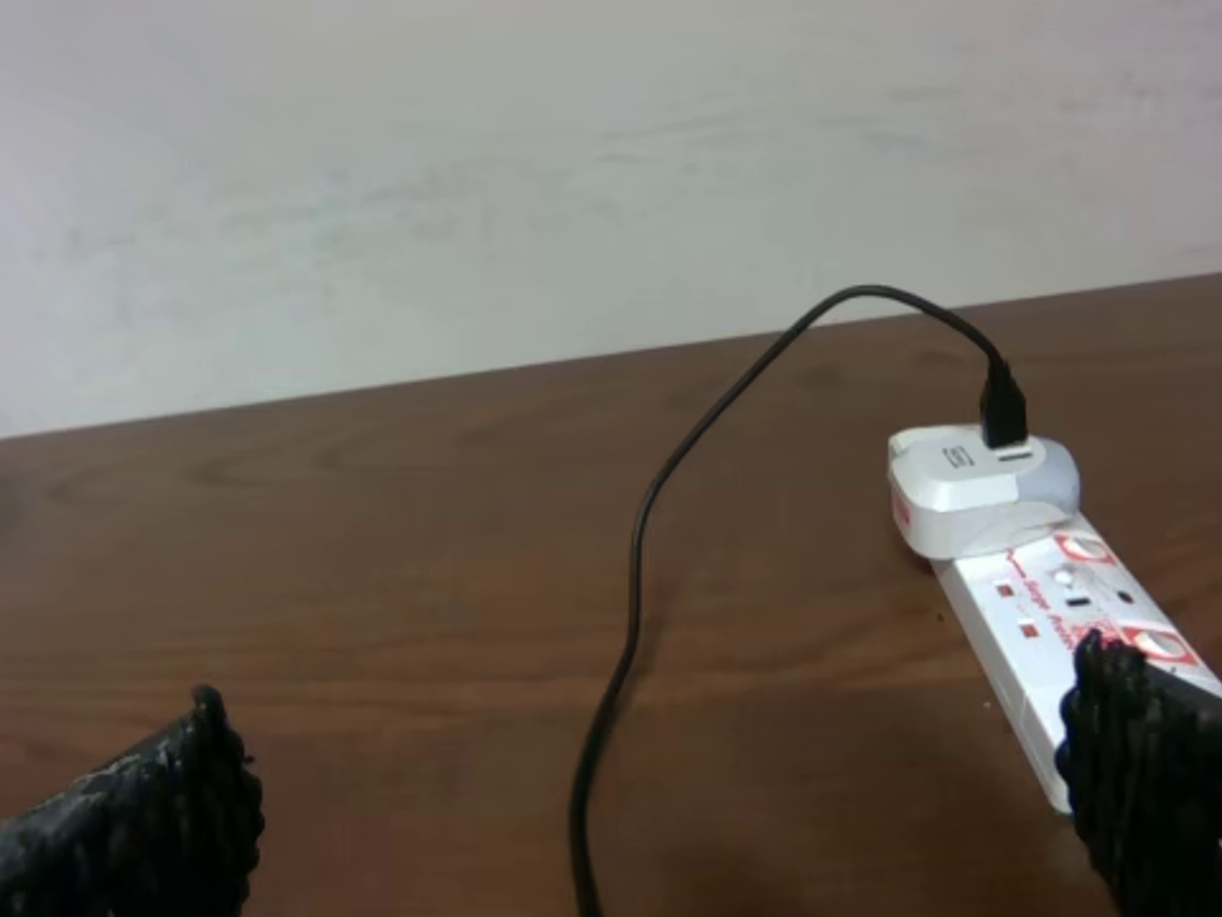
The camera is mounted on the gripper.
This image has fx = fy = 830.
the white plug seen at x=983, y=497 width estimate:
7 cm.
